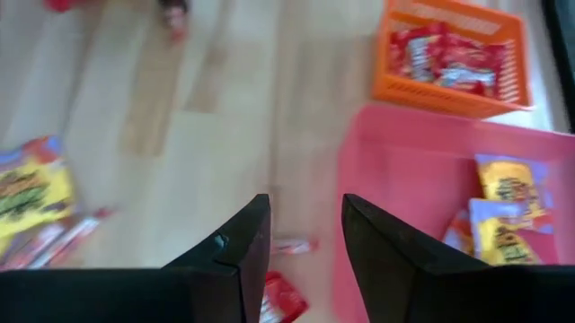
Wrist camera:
the move, not forward, that aims the claw at the red packet at pixel 284,304, in centimeters? Digits only. Count right and down as positive. (-1.2, 13.4)
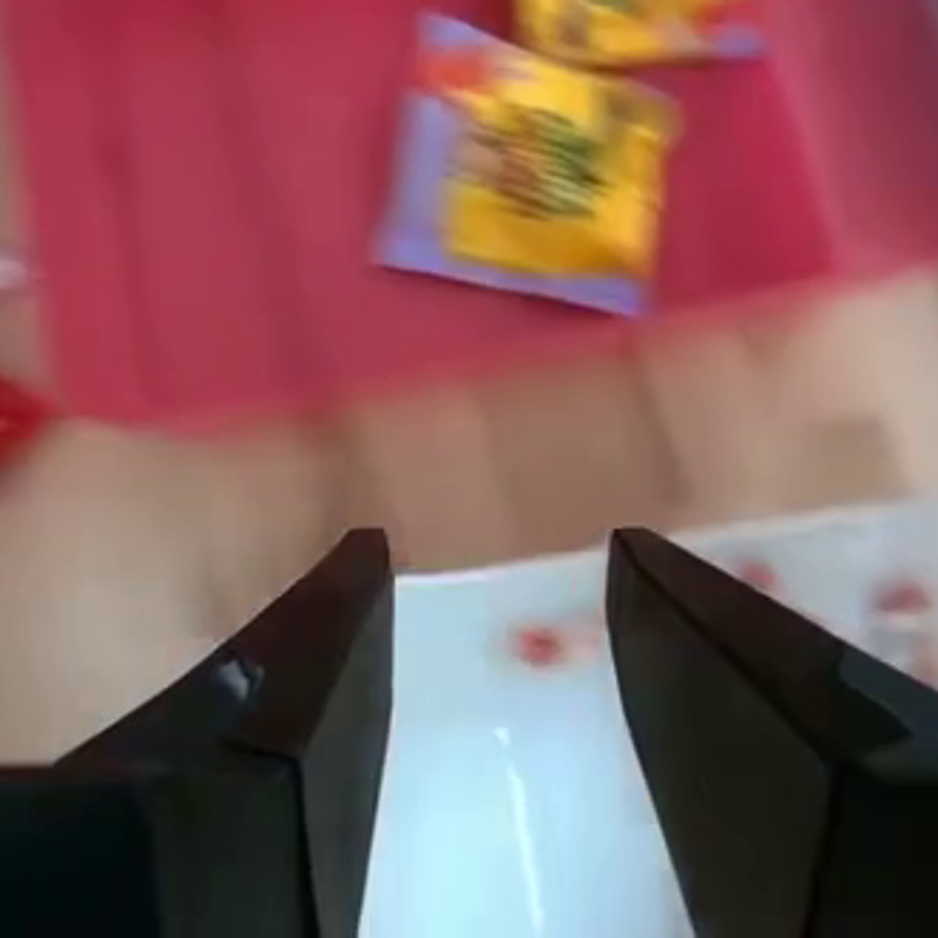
the move, not forward, that aims the claw at the yellow packet at pixel 550,214, in centimeters? Digits only. Count right and down as positive. (2.4, -1.4)
